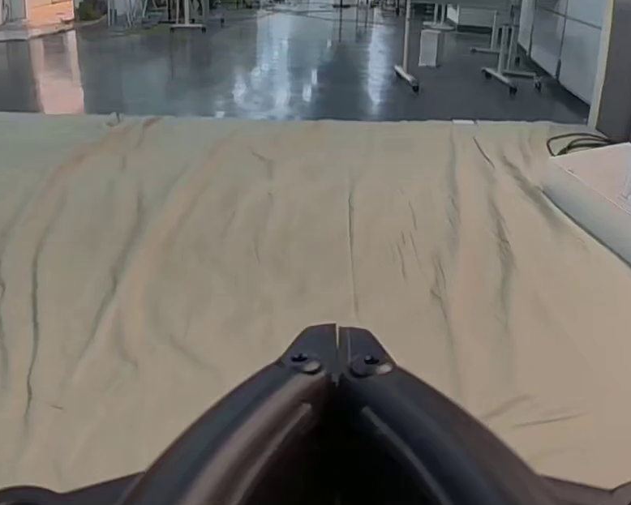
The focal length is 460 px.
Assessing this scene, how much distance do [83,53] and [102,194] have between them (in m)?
4.622

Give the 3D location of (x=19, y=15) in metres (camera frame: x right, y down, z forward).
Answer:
(-4.981, -3.566, 5.899)

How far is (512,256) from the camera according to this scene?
563mm

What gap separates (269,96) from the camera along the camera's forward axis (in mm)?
2969

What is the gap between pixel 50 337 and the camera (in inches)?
17.04

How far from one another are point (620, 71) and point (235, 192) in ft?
2.776

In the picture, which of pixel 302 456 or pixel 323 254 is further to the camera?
pixel 323 254

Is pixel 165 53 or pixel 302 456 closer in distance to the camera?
pixel 302 456

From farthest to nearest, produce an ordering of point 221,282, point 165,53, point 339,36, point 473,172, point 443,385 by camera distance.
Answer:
1. point 339,36
2. point 165,53
3. point 473,172
4. point 221,282
5. point 443,385

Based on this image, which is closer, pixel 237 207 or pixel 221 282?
pixel 221 282

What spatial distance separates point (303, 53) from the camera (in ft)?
13.226

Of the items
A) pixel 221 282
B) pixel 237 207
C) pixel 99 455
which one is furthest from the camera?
pixel 237 207

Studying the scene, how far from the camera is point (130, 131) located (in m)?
0.911

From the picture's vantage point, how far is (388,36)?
4.684 m

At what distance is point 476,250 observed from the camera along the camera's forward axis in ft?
1.905

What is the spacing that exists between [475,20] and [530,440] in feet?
19.725

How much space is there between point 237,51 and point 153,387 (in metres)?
4.325

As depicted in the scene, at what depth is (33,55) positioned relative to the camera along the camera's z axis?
166.80 inches

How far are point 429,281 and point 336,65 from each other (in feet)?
11.491

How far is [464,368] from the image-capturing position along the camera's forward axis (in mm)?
425

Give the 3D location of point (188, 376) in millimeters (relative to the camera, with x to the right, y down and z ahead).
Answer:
(-115, 118, 415)

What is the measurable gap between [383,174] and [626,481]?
0.586m

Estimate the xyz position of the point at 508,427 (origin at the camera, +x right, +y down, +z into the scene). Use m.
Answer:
(0.161, 0.158, 0.366)
